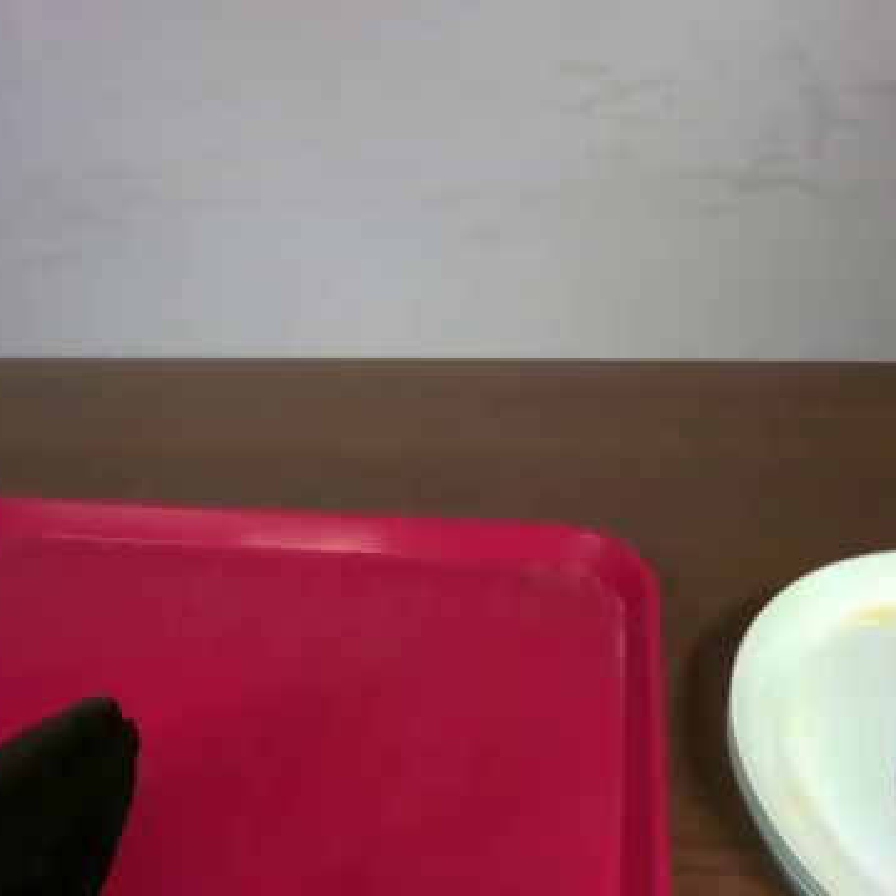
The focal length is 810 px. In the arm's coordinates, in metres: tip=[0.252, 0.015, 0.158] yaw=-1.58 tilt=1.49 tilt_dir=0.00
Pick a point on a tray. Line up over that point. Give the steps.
Tray: at (379, 673)
Where the gripper would land: below the image
Error right in the image ≈ -0.063 m
Error up in the image ≈ 0.181 m
Image right, in the arm's axes = (cos(yaw), sin(yaw)) = (cos(-1.58), sin(-1.58)) = (-0.009, -1.000)
Image up, in the arm's axes = (-sin(yaw), cos(yaw)) = (1.000, -0.009)
Move = error right × image right + error up × image up = -0.063 × (-0.009, -1.000) + 0.181 × (1.000, -0.009) = (0.182, 0.061) m
Target = tip + move = (0.252, 0.015) + (0.182, 0.061) = (0.434, 0.076) m
Length of the move = √(0.182² + 0.061²) = 0.192 m
Lined up already (within 0.02 m)? 0.192 ≥ 0.02, so no
